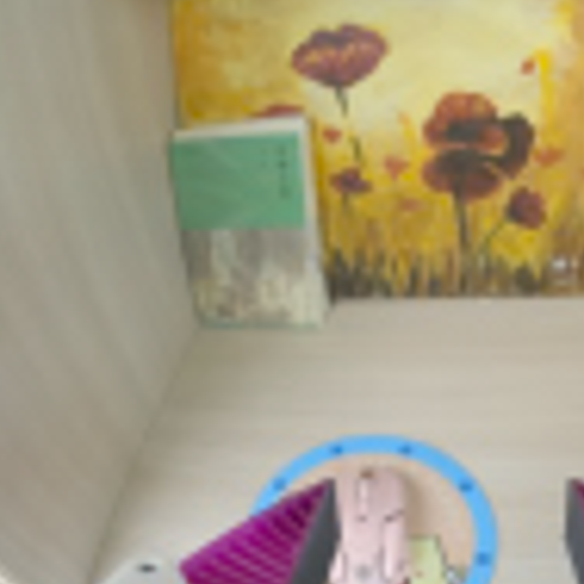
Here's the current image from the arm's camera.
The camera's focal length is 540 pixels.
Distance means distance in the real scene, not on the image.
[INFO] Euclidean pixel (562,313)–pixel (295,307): 31.7 cm
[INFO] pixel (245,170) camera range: 60.0 cm
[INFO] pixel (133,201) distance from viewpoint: 57.0 cm
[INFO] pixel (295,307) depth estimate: 65.5 cm
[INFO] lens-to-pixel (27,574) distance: 36.7 cm
